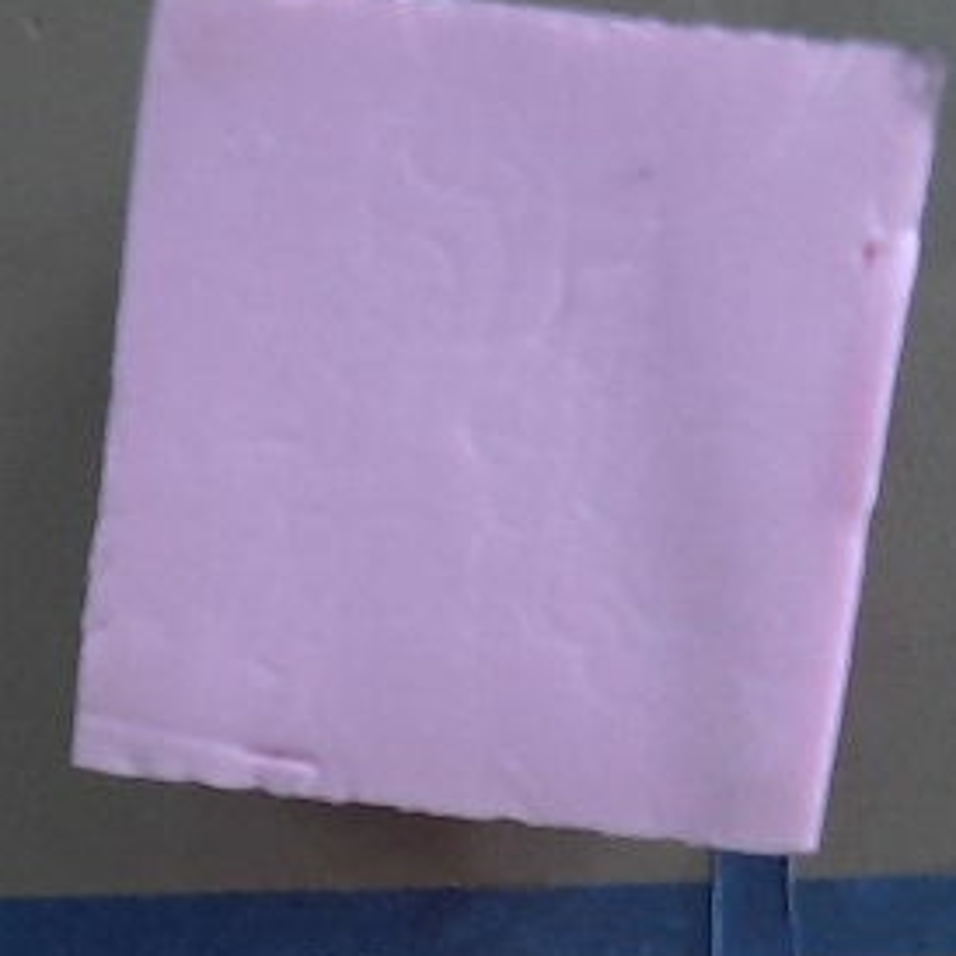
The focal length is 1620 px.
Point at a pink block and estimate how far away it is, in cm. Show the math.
Position in the image: (504, 364)
Endpoints: (456, 815), (549, 11)
Span in pixels = √((549 − 456)² + (815 − 11)²) = 809 px
Real span ≈ 6.3 cm
Distance = focal length × real span ÷ span in pixels = 1620 × 6.3 ÷ 809 = 12.6 cm
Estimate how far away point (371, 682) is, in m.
0.130
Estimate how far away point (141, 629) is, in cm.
13.0
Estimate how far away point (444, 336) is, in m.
0.127
